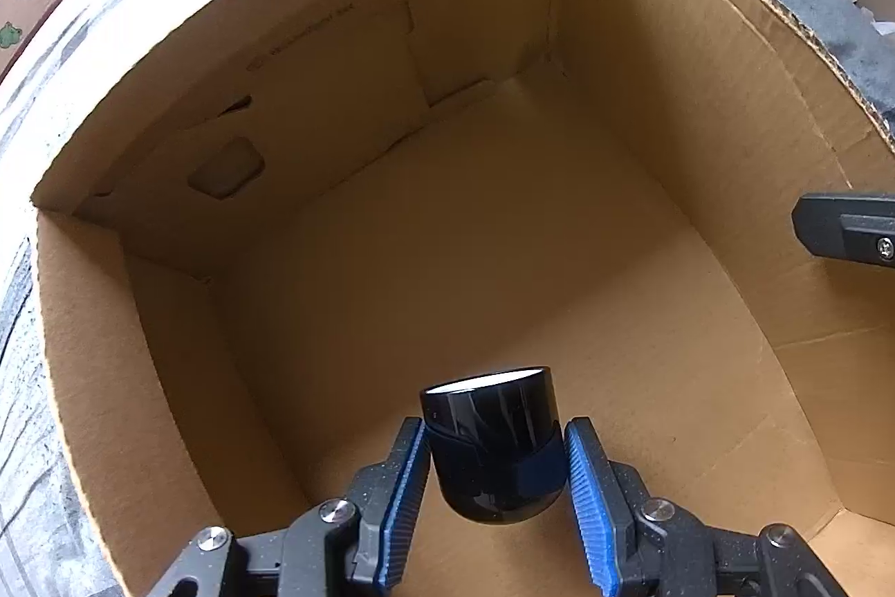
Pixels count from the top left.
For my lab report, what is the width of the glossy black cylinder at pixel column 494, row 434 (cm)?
Approximately 3.4 centimeters.
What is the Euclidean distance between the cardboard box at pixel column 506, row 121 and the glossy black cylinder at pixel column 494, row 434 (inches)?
~5.7 inches
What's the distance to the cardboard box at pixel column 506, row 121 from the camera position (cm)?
The camera is 18.3 centimeters from the cardboard box at pixel column 506, row 121.
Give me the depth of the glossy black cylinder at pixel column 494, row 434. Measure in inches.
About 3.9 inches from the camera.
